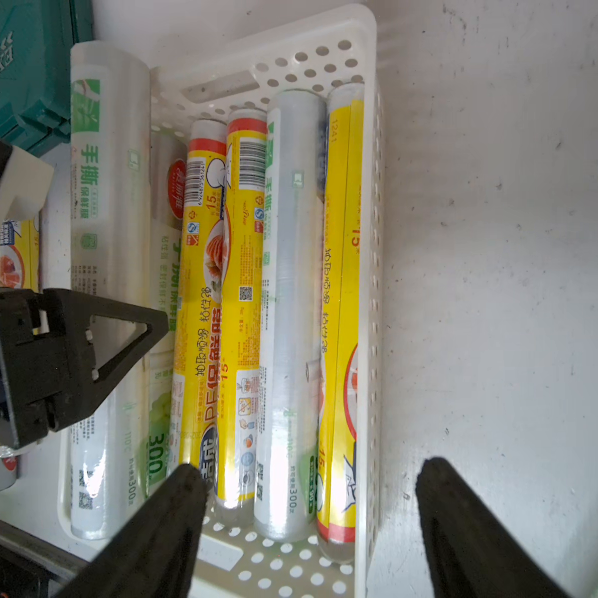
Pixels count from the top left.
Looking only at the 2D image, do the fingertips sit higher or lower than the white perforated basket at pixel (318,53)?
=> lower
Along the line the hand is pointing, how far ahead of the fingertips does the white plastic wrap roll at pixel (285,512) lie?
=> 8.6 centimetres
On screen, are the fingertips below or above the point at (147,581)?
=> above
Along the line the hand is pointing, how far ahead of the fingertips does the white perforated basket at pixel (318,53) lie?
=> 19.9 centimetres
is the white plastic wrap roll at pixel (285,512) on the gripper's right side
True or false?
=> false
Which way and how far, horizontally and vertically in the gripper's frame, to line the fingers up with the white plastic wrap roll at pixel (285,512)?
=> 1.2 centimetres left / 14.7 centimetres down
